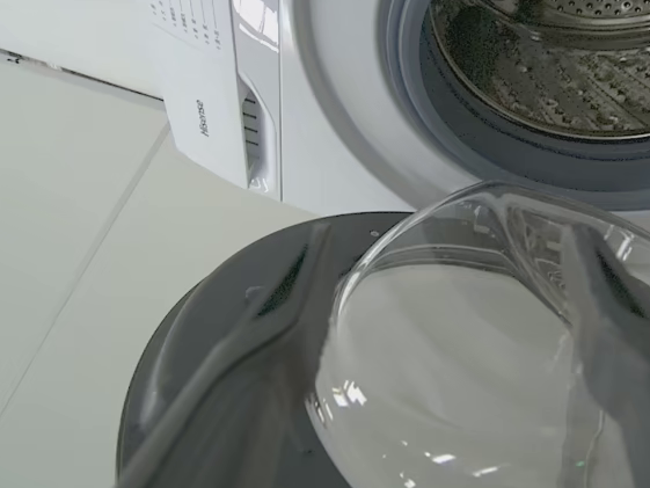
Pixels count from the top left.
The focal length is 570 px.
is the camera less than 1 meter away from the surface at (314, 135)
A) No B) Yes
B)
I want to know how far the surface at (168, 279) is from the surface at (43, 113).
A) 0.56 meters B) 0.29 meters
A)
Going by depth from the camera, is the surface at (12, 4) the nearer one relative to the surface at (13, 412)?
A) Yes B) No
B)
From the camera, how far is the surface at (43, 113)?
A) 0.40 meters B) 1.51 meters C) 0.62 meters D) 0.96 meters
B)
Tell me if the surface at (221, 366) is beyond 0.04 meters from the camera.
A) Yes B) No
A)
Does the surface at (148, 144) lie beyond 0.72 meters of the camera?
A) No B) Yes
B)
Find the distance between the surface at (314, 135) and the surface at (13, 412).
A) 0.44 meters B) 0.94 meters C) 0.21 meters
B)
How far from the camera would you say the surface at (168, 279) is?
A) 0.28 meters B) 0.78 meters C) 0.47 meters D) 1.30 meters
D)
